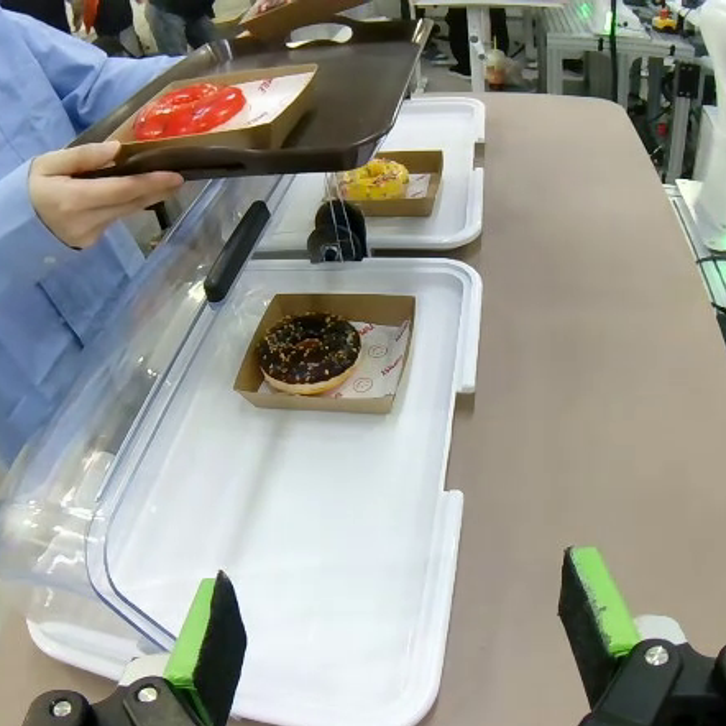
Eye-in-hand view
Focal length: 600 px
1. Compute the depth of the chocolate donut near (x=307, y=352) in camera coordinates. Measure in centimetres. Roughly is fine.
52
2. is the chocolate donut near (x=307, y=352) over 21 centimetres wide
No
